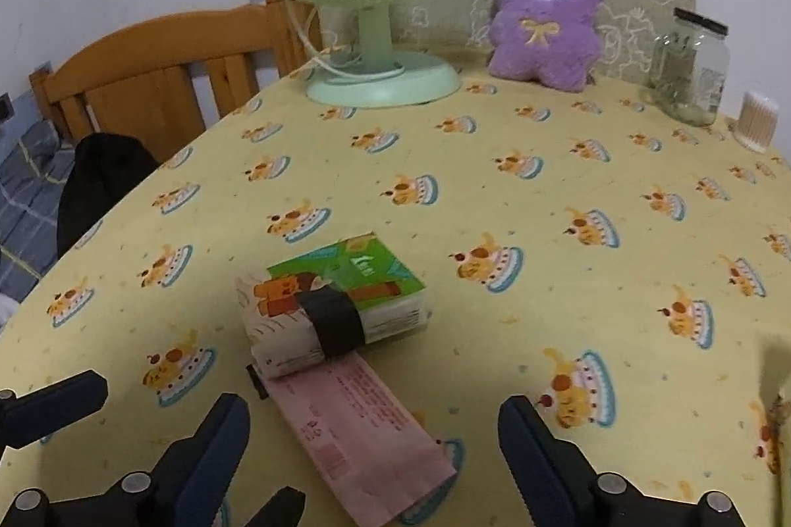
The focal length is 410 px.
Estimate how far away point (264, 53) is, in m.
0.594
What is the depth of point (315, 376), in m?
0.158
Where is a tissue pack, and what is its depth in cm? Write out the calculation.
Pixel: (334, 305)
Endpoints: (246, 332), (411, 272)
Size in pixels = √((411 - 246)² + (332 - 272)²) = 176 px
Actual size ≈ 7.0 cm
Distance = focal length · actual size / size in pixels = 410 · 7.0 / 176 = 16.3 cm
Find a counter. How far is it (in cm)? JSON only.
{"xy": [606, 187], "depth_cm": 25.3}
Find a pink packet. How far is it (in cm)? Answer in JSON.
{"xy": [370, 440], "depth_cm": 13.7}
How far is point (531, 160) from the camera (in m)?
0.282
